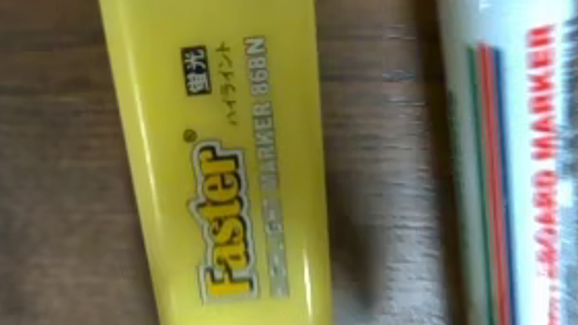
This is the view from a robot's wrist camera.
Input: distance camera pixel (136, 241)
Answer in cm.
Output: 10.3
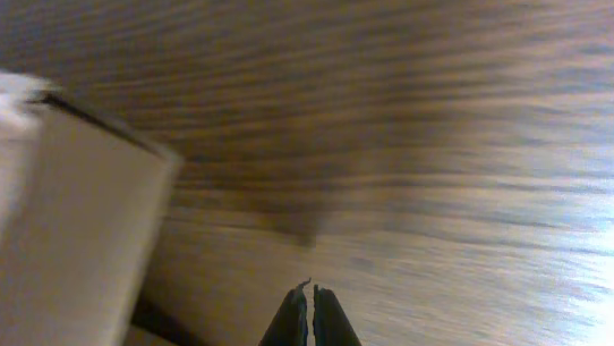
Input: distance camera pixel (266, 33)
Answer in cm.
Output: 9.3
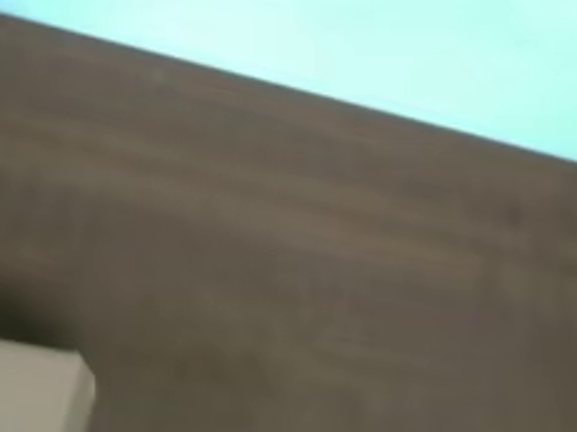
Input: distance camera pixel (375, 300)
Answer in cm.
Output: 61.8
